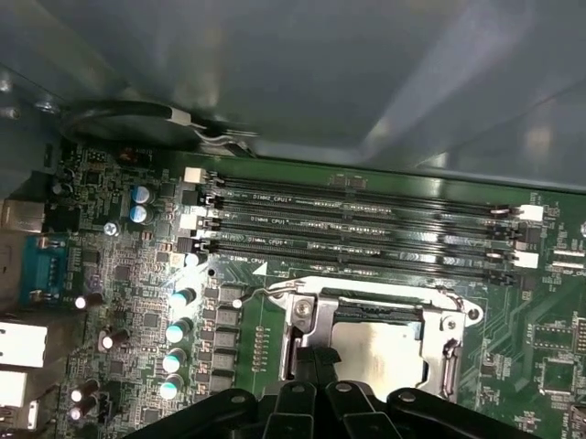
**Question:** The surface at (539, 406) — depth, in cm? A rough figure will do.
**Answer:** approx. 17 cm

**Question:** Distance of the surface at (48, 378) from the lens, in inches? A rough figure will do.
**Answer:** approx. 6 in

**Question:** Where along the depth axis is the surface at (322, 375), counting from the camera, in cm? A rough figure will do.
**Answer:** approx. 13 cm

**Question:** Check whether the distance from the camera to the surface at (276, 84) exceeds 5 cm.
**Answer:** yes

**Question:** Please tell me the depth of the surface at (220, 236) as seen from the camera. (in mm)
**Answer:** approx. 170 mm

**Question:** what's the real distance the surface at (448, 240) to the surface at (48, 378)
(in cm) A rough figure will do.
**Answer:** approx. 19 cm

